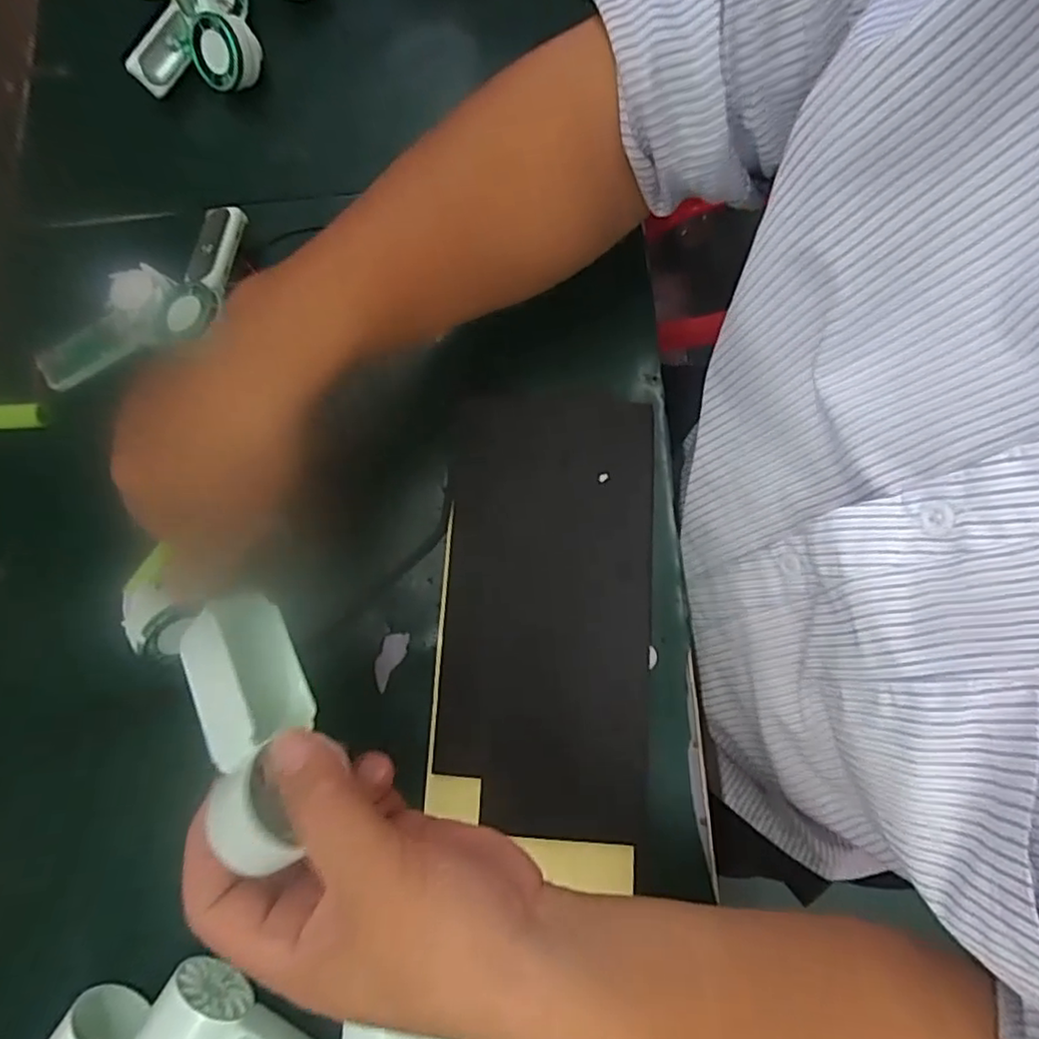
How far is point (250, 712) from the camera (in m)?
0.213
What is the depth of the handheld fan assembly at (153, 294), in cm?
36.4
